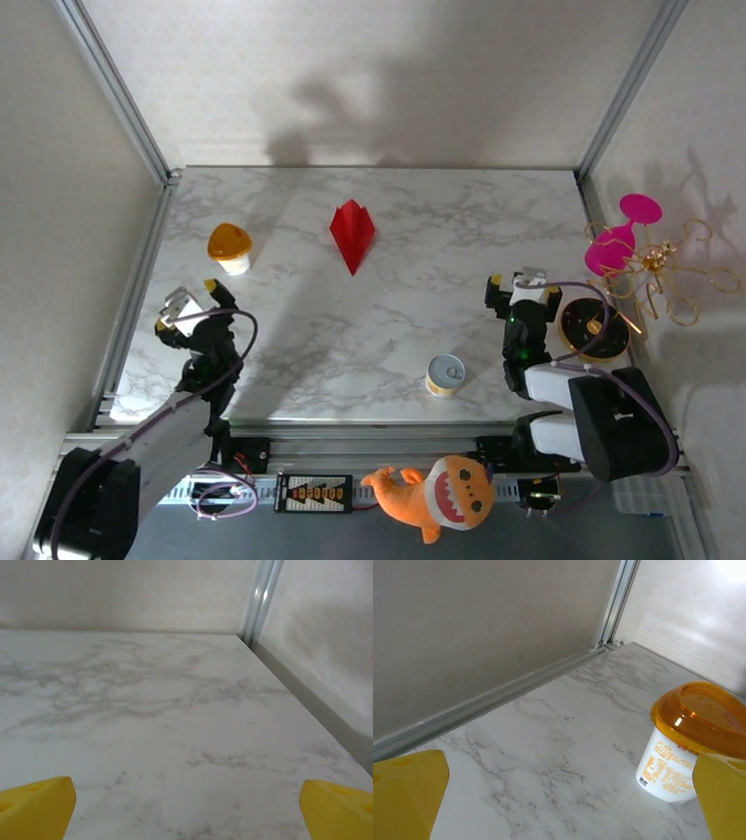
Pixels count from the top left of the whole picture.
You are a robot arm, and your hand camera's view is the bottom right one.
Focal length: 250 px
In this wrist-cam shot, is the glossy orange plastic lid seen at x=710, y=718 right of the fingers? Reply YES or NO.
YES.
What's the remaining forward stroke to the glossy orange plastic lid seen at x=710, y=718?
About 3.9 in.
